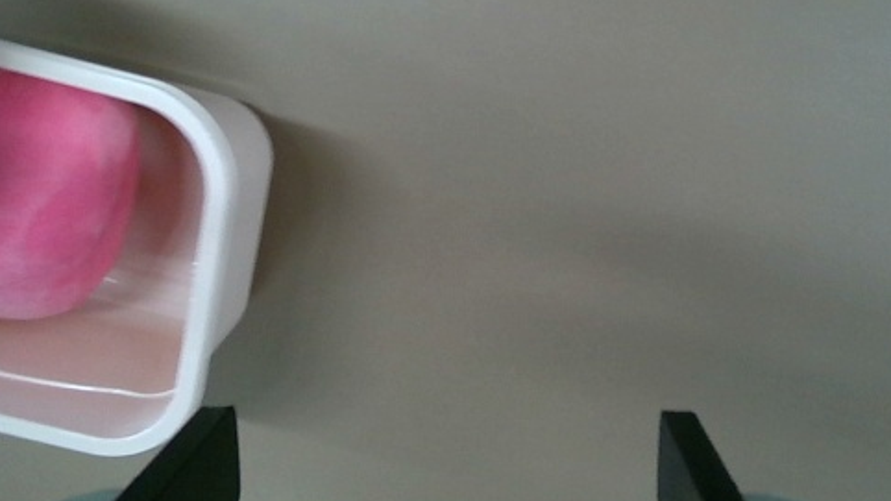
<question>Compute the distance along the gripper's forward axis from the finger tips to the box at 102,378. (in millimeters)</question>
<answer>I'd say 328 mm.</answer>
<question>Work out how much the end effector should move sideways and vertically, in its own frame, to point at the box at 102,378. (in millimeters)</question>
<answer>Aligning the claw with the box at 102,378 in the gripper frame takes 270 mm left and 126 mm down.</answer>
